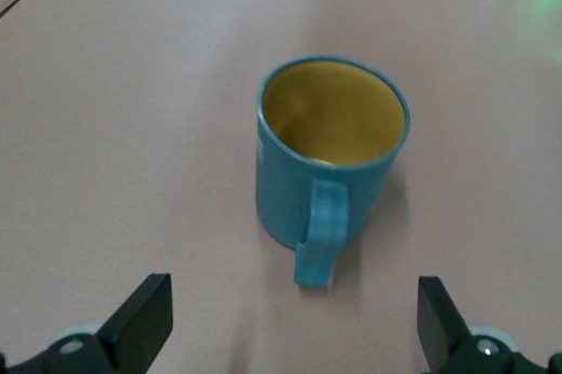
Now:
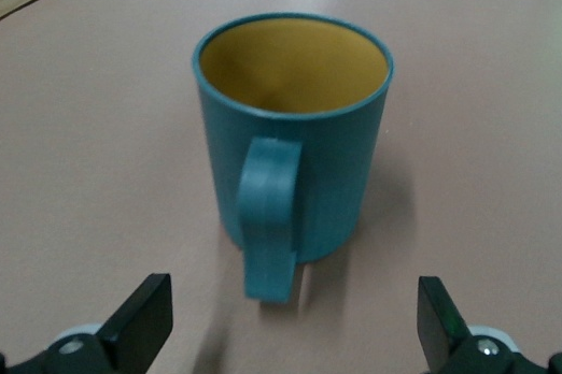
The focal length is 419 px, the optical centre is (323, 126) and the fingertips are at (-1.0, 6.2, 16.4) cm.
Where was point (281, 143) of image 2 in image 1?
[334, 184]
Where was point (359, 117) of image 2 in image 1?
[387, 163]
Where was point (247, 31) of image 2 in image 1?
[292, 73]
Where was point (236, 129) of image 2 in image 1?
[296, 172]
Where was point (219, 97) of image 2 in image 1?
[283, 147]
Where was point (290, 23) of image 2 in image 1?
[324, 65]
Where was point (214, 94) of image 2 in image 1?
[278, 143]
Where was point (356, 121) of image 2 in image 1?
[385, 165]
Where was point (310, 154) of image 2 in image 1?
[352, 188]
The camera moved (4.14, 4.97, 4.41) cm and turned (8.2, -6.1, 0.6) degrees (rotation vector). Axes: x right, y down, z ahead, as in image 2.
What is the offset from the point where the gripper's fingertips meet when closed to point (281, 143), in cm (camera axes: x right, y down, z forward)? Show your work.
Same point in image 1: (334, 184)
Lens distortion: small
Without the rotation = (334, 184) rotated by (-8.2, 6.1, -0.6) degrees = (381, 247)
Parallax in y = 247 - 143 = 104 px
Pixels from centre = 247 - 126 = 121 px
Depth = (focal length * move down - pixels from centre * move ahead) / parallax = (419 * 4.97 - 121 * 4.41) / 104 = (2082.43 - 533.61) / 104 = 1548.82 / 104 = 14.9 cm
Right of the camera = (x - centre x) * depth / focal length = (281 - 323) * 14.9 / 419 = -1.5 cm
Down from the camera = (y - centre y) * depth / focal length = (143 - 126) * 14.9 / 419 = 0.6 cm
From the fingertips = (right, down, depth) - fingertips = (-1.5, 0.6, 14.9) - (-1.0, 6.2, 16.4) = (-0.5, -5.6, -1.5) cm
Between the fingers? no
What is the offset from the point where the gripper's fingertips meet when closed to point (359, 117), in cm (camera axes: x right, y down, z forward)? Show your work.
Same point in image 1: (387, 163)
Lens distortion: small
Without the rotation = (387, 163) rotated by (-8.2, 6.1, -0.6) degrees = (436, 225)
Parallax in y = 225 - 117 = 108 px
Pixels from centre = 225 - 126 = 99 px
Depth = (focal length * move down - pixels from centre * move ahead) / parallax = (419 * 4.97 - 99 * 4.41) / 108 = (2082.43 - 436.59) / 108 = 1645.84 / 108 = 15.2 cm
Right of the camera = (x - centre x) * depth / focal length = (359 - 323) * 15.2 / 419 = 1.3 cm
Down from the camera = (y - centre y) * depth / focal length = (117 - 126) * 15.2 / 419 = -0.3 cm
From the fingertips = (right, down, depth) - fingertips = (1.3, -0.3, 15.2) - (-1.0, 6.2, 16.4) = (2.3, -6.5, -1.2) cm
Between the fingers? no
